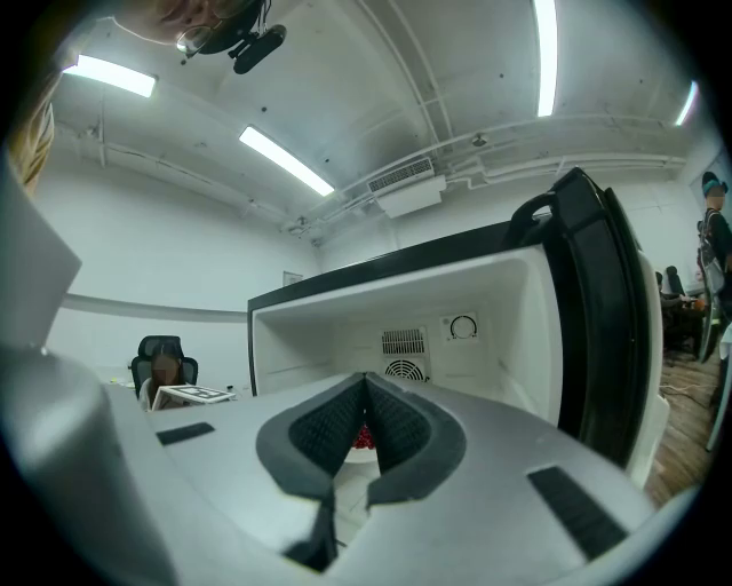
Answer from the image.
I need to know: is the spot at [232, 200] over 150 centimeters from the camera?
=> yes
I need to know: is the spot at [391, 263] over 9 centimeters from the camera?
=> yes
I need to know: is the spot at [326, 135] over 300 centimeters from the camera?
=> no
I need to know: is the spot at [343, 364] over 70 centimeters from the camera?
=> no
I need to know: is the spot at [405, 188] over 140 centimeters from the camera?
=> yes
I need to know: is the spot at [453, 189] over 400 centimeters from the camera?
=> no
